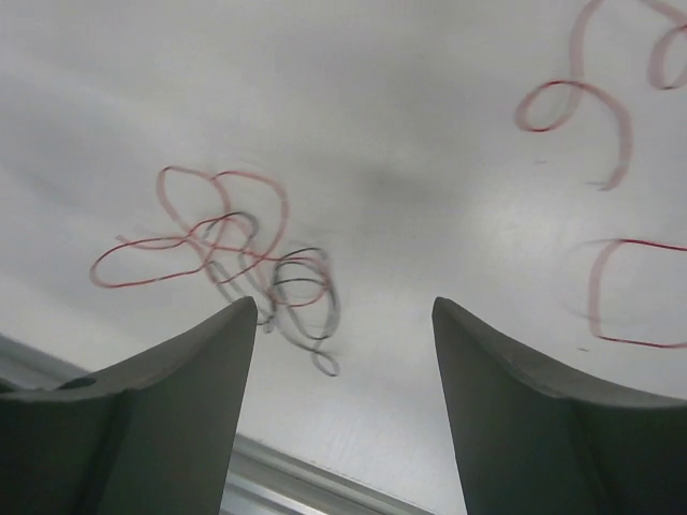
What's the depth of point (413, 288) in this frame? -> It's about 27.7 centimeters away.
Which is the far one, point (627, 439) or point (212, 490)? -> Point (212, 490), by depth.
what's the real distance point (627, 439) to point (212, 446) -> Best guess: 9.0 centimeters.
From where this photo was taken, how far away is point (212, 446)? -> About 10.4 centimeters from the camera.
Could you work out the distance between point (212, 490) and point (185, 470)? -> I get 2.2 centimeters.
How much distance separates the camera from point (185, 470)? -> 8.6 centimeters or so.
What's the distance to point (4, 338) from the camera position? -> Depth: 34.7 centimeters.
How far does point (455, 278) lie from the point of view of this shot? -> Depth: 27.1 centimeters.
